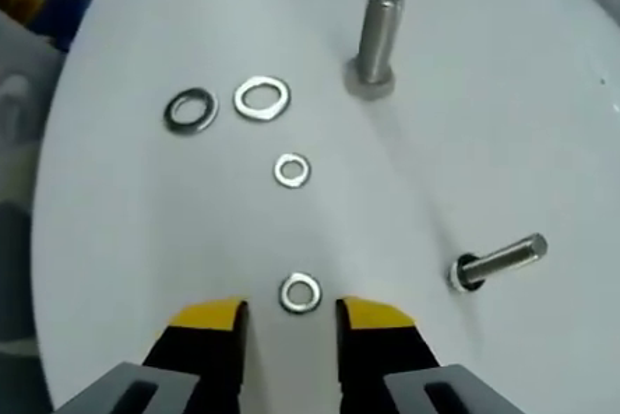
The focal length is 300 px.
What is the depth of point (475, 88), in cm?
17.0
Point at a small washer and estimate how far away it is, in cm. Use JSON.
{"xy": [299, 277], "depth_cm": 12.3}
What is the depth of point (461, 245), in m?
0.12
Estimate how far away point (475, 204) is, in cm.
13.2
